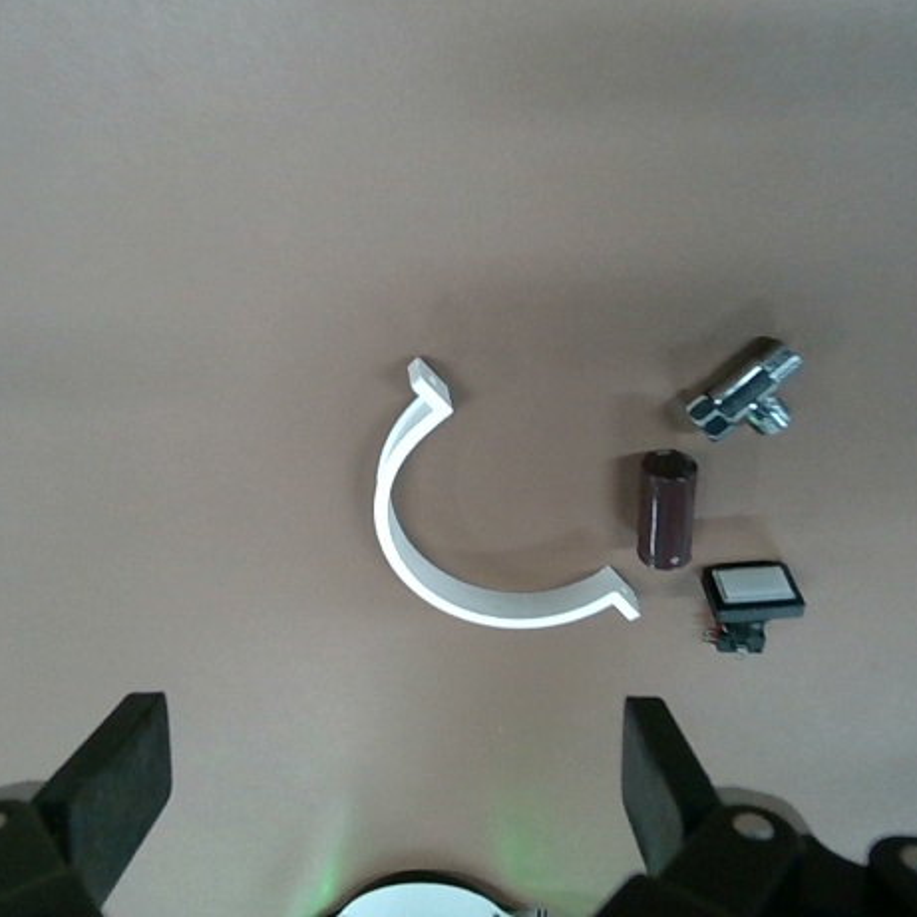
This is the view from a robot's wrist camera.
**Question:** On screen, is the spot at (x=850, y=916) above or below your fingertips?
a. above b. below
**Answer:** b.

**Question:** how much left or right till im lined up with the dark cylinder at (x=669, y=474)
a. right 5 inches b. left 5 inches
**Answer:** a.

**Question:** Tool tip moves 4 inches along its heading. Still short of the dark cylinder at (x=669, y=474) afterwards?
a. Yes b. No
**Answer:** a.

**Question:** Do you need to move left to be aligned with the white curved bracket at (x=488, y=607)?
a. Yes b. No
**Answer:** b.

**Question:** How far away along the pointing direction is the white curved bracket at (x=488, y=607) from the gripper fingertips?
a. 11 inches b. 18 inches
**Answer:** a.

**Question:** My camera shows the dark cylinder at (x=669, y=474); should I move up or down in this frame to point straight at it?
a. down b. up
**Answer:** b.

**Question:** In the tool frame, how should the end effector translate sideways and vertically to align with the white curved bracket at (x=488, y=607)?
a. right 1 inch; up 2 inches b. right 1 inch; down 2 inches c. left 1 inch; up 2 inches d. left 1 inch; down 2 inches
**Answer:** b.

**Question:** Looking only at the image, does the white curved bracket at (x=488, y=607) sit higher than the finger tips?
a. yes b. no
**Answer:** a.

